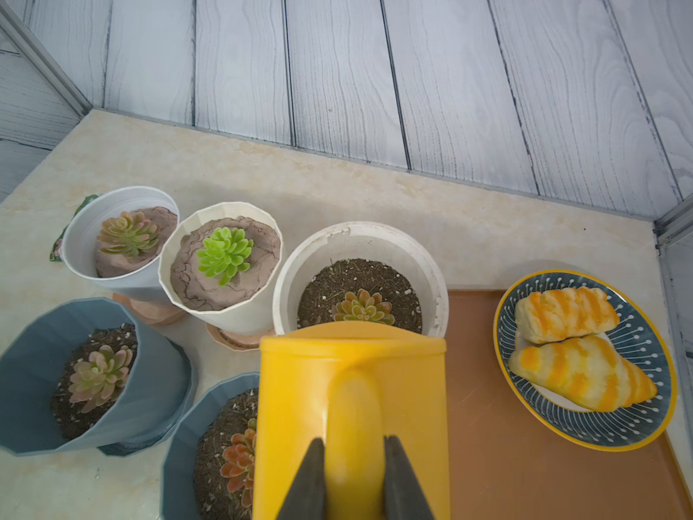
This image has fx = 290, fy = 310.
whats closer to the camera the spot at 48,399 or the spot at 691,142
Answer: Going with the spot at 48,399.
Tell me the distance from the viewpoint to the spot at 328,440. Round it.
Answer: Depth: 8 cm.
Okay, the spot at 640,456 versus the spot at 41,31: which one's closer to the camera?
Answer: The spot at 640,456 sits closer.
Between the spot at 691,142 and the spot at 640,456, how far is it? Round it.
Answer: Roughly 37 cm in a straight line.
